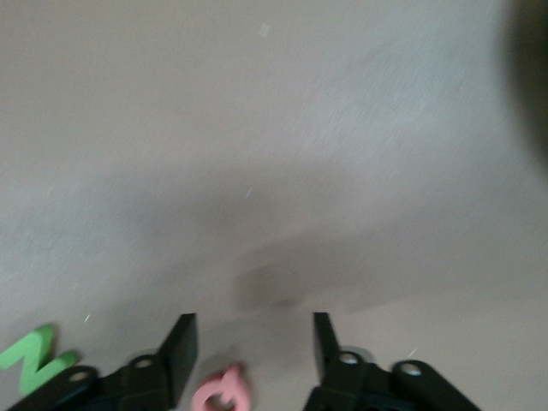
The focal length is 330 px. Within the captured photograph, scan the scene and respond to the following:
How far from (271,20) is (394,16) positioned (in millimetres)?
60

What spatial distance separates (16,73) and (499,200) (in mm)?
259

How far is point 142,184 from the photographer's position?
0.579 ft

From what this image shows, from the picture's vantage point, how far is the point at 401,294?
181 millimetres

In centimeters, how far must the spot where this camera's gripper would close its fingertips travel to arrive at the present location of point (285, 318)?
2.7

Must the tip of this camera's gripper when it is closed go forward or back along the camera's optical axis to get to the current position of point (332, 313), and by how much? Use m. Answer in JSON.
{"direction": "forward", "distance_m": 0.020}

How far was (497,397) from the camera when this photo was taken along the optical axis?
0.187 meters

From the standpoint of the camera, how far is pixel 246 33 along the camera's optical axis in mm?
163

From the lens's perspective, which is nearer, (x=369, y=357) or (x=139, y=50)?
(x=139, y=50)

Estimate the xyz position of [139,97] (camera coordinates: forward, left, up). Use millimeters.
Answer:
(169, 70, 56)

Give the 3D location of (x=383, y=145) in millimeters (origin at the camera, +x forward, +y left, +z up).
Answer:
(169, -55, 31)

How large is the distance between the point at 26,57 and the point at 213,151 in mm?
106

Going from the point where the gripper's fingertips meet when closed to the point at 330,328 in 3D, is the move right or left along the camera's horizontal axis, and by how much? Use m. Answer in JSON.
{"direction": "right", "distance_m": 0.033}

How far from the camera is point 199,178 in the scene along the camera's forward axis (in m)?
0.175

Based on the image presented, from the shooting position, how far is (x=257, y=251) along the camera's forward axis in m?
0.180

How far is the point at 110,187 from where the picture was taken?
0.177 meters

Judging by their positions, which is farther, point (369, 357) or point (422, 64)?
point (369, 357)

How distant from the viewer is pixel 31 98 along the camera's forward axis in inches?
6.73

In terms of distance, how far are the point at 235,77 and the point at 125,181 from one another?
0.263 ft

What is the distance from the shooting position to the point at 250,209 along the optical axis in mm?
176

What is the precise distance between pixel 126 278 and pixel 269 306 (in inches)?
3.21

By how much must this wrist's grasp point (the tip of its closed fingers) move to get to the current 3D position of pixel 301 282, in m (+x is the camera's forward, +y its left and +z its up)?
(0.018, -0.025, 0.018)

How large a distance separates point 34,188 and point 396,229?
0.197 m

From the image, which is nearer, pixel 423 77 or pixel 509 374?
pixel 423 77

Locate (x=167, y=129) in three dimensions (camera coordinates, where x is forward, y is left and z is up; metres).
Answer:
(0.172, 0.056, 0.040)
